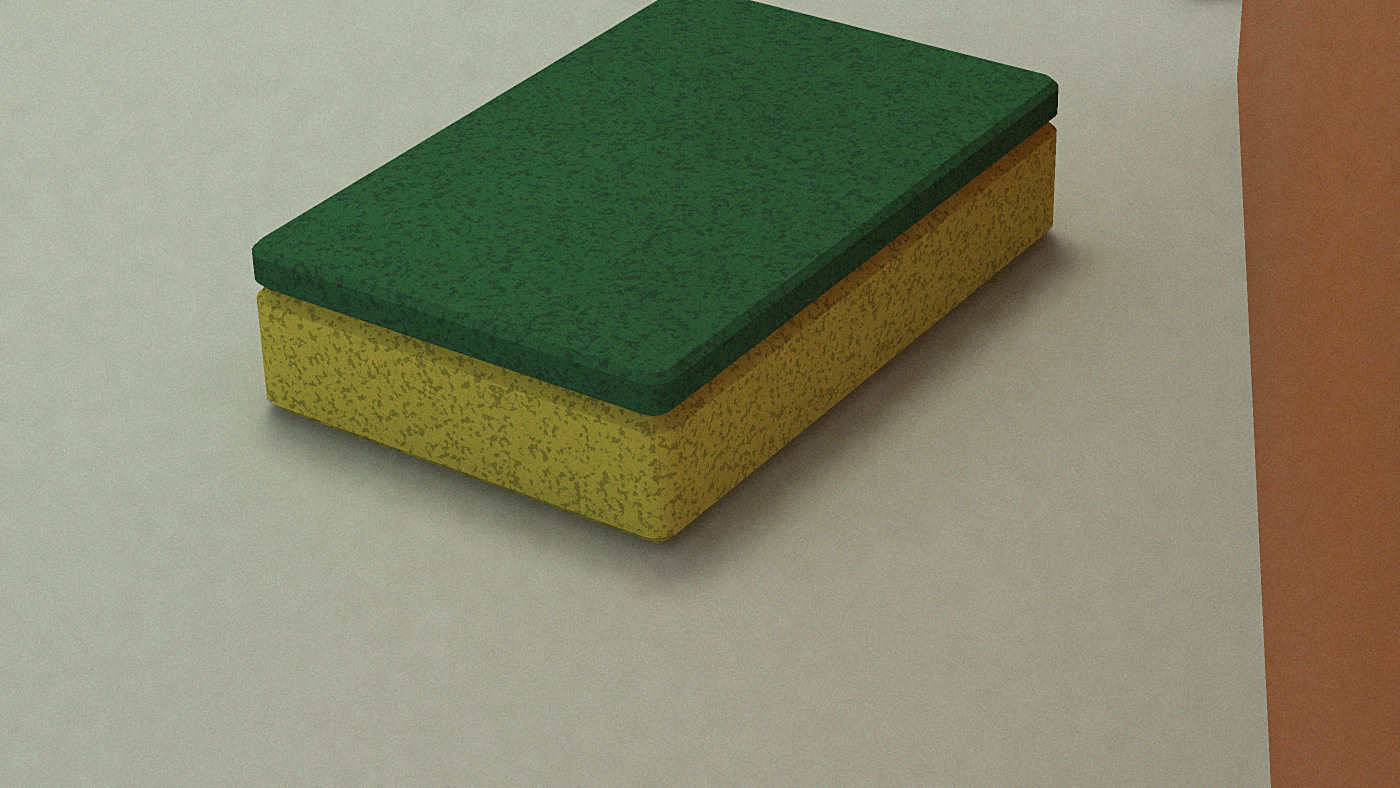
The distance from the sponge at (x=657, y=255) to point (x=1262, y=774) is 0.107 metres.
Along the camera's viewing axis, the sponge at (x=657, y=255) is 0.413 metres out.
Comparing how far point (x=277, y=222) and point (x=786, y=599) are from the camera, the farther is point (x=277, y=222).
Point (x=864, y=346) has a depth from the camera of 0.427 metres.
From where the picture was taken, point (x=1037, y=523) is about 0.402 metres away.
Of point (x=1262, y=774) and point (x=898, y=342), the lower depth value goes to point (x=1262, y=774).
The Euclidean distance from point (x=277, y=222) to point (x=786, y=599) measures 0.126 metres.
